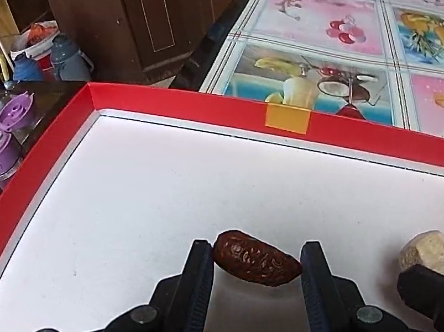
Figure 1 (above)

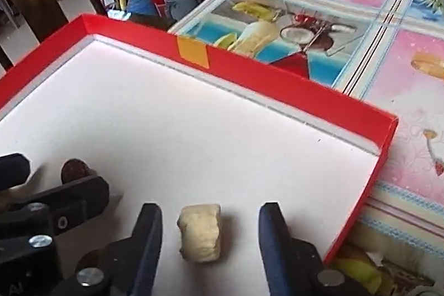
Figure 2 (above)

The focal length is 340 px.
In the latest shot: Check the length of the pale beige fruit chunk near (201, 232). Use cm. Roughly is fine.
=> 2 centimeters
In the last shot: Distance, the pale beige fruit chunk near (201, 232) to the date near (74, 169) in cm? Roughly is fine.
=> 8 centimeters
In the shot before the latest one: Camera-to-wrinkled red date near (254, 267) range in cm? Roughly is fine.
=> 11 centimeters
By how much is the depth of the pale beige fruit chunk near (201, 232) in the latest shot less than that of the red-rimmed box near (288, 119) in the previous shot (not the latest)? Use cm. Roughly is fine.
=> 7 centimeters
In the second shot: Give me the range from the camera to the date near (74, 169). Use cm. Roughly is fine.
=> 16 centimeters
